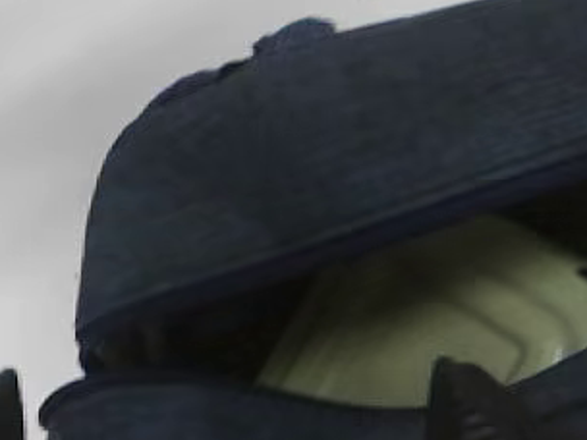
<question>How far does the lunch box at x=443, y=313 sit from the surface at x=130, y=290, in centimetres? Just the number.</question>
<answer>9.6</answer>
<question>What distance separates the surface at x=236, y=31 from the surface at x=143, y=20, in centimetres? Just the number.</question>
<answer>5.7</answer>
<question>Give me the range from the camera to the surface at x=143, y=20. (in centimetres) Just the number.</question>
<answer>55.0</answer>
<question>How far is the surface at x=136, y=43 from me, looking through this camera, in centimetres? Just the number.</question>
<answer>53.8</answer>
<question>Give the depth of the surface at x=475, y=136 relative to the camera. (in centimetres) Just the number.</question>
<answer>17.9</answer>
